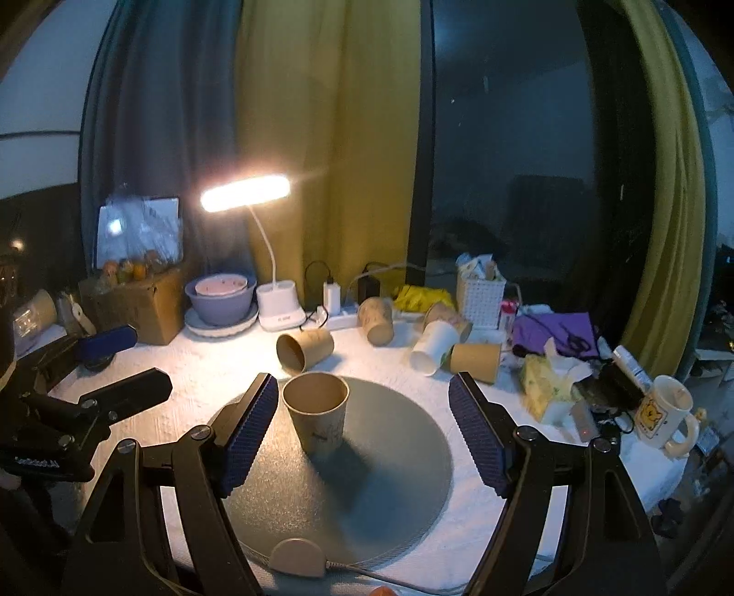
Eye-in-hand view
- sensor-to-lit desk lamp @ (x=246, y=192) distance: 16 inches
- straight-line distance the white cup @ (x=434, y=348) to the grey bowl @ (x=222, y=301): 16 inches
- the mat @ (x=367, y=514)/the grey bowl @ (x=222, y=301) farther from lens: the grey bowl
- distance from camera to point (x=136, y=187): 20 inches
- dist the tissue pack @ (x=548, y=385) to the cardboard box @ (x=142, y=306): 28 inches
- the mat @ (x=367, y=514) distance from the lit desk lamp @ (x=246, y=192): 19 inches
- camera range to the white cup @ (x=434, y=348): 17 inches
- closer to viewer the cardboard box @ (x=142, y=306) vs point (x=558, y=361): point (x=558, y=361)
